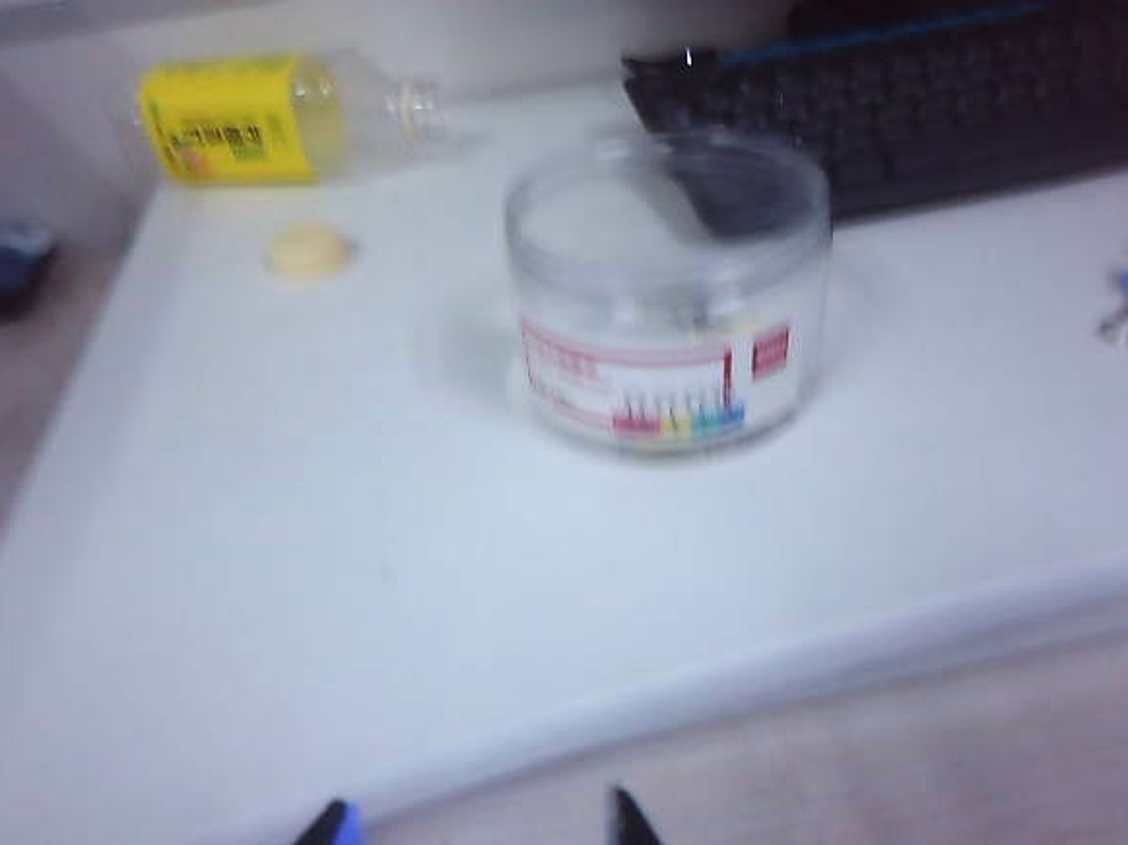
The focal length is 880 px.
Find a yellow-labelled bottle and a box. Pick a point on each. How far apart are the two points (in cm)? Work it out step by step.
Yellow-labelled bottle: at (263, 119), depth ≈ 44.9 cm
Box: at (666, 294), depth ≈ 23.9 cm
Gap across the image ≈ 22.3 cm
Depth gap = 44.9 − 23.9 = 21.0 cm
Total distance = √(gap across the image² + depth gap²) = √(22.3² + 21.0²) = 30.6 cm
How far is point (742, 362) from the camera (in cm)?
25.2
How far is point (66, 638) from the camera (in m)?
0.245
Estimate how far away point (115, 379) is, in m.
0.347
